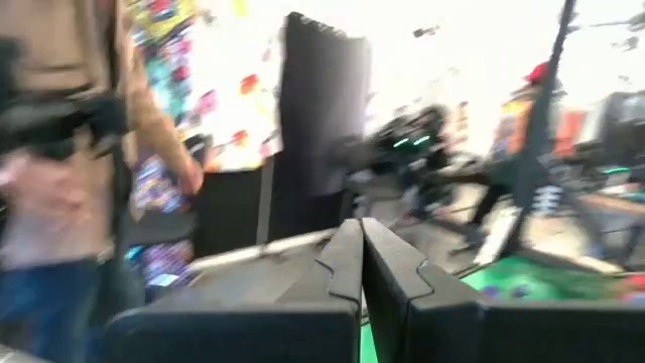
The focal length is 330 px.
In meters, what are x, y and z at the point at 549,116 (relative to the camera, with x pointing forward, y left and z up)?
(0.679, -0.479, 0.131)

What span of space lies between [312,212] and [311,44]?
134.7cm

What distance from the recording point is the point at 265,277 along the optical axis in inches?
87.53

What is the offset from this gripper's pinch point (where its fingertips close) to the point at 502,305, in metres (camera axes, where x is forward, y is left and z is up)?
(-0.074, -0.009, 0.005)

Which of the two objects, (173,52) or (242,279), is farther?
(242,279)

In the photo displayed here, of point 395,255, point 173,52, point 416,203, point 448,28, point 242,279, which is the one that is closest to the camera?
point 395,255

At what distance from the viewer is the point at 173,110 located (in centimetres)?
177.2

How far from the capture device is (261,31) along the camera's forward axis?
2.03 metres

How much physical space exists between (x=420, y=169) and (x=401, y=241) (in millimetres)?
2803

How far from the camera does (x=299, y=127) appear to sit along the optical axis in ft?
8.31

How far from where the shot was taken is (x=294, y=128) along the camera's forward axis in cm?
250.5

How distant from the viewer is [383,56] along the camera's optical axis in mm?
3138

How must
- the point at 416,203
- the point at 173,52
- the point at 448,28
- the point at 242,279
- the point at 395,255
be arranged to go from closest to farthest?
1. the point at 395,255
2. the point at 173,52
3. the point at 242,279
4. the point at 416,203
5. the point at 448,28

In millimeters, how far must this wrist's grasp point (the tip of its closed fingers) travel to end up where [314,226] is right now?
2790

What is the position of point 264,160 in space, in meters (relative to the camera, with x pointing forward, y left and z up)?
(2.372, 0.412, 0.133)

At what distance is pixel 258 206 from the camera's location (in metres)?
2.45

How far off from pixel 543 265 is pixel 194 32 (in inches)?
72.18

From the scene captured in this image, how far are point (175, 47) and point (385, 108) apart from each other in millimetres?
2136

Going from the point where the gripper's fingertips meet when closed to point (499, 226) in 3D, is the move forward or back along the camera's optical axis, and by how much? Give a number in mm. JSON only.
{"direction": "forward", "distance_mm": 599}

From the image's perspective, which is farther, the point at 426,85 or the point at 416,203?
the point at 426,85

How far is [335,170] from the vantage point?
2.86 meters

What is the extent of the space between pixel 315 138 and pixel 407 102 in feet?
4.21

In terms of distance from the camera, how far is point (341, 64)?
2.74 m

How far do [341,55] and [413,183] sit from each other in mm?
1222

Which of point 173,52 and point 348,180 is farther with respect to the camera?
point 348,180

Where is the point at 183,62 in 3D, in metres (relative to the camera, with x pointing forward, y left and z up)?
(1.742, 0.737, 0.627)

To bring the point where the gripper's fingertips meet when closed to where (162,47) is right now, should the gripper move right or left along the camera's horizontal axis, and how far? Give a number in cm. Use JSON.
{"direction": "left", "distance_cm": 81.6}
